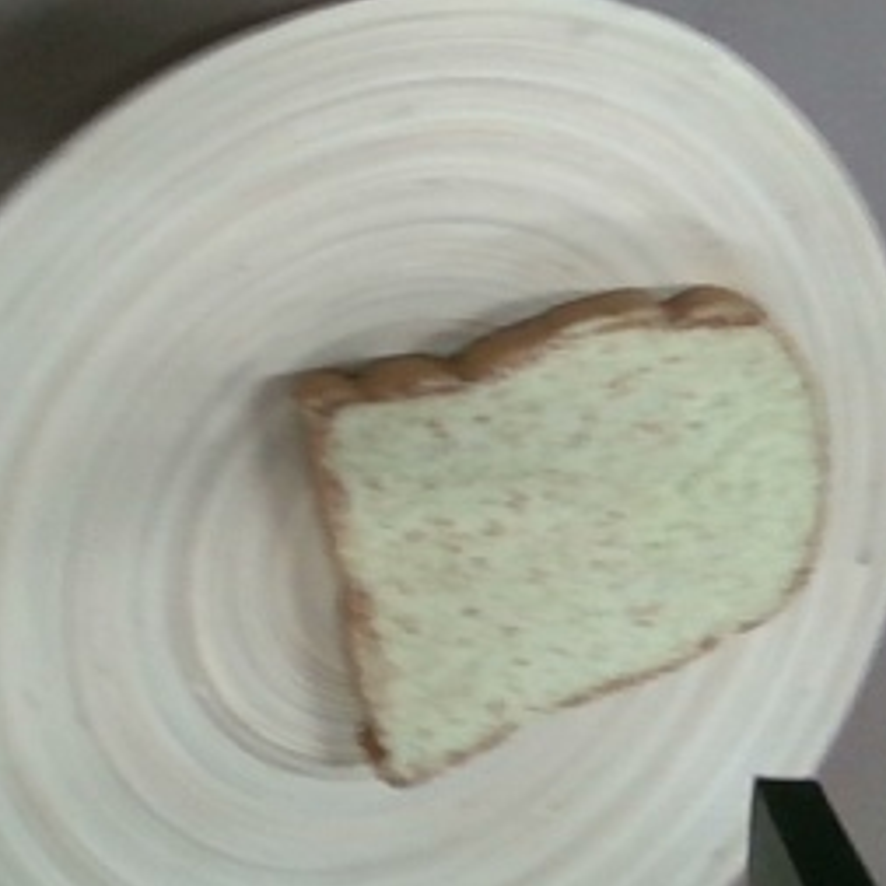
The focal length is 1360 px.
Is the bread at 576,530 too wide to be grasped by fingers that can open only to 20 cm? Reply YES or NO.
NO

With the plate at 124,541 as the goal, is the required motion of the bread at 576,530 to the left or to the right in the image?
left

